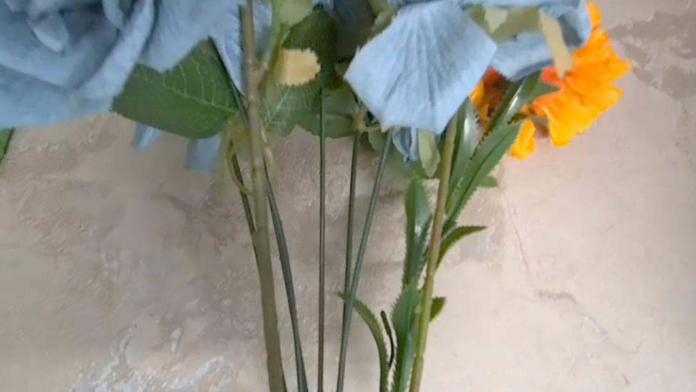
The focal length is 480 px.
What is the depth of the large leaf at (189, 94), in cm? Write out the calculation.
Real span ≈ 3.2 cm
Edge pixels: (127, 117), (229, 81)
Apparent span = √((229 - 127)² + (117 - 81)²) = 108 px
Distance = focal length × real span / apparent span = 480 × 3.2 / 108 = 14.2 cm
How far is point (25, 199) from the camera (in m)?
0.219
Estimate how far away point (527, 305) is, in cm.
21.4
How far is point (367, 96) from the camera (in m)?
0.147
